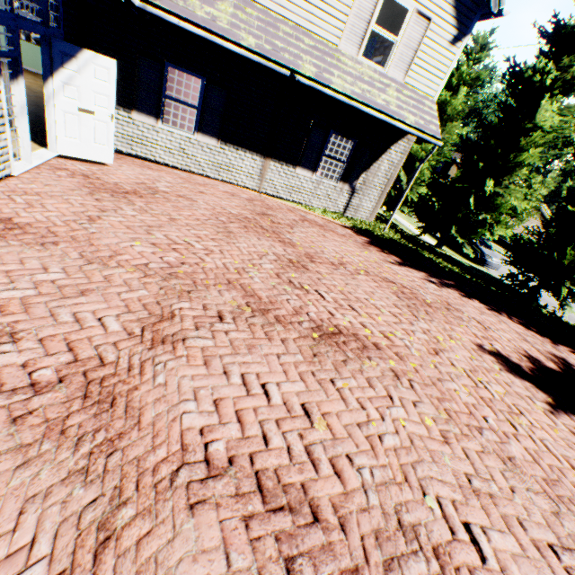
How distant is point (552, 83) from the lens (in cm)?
1247

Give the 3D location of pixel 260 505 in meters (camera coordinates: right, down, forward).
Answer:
(-0.20, 1.57, 2.07)

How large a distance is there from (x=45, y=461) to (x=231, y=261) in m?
3.67

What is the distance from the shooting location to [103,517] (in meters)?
1.80

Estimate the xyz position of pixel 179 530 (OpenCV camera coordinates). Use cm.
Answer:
(-69, 155, 183)

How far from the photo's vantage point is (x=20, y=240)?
389 centimetres

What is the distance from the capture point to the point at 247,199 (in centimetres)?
891

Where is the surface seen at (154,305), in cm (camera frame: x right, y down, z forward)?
(-167, 23, 363)

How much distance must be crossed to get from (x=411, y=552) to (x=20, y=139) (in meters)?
8.24

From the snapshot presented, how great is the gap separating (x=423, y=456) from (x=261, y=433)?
5.47ft

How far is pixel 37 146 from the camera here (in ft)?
21.7

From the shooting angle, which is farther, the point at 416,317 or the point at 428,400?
the point at 416,317

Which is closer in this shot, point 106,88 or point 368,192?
point 106,88

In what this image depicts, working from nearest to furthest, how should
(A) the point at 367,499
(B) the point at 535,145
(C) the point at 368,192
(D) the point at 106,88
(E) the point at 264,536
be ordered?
1. (E) the point at 264,536
2. (A) the point at 367,499
3. (D) the point at 106,88
4. (C) the point at 368,192
5. (B) the point at 535,145

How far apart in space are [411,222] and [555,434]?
22.1 m

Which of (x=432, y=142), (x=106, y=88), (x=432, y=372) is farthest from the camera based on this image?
(x=432, y=142)

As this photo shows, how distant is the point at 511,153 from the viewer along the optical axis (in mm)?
13117

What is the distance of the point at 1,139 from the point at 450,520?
789cm

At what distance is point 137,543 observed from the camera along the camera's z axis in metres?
1.73

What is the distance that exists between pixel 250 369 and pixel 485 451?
2794 millimetres

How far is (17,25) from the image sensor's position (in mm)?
4633

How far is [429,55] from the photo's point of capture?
8.76m
